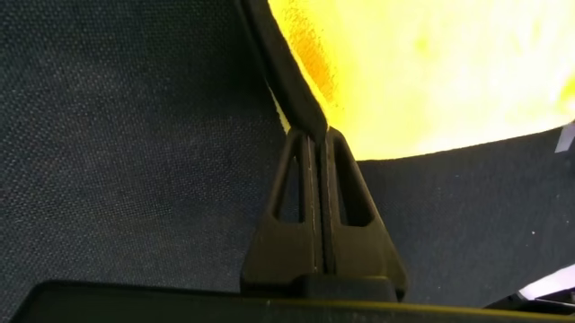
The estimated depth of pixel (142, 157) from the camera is 13.2cm.
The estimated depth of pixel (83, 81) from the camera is 11.4cm.
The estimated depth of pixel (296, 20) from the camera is 13.5cm.
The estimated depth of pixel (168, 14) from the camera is 11.6cm.
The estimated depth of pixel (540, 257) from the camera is 30.2cm.
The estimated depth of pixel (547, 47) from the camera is 19.6cm.
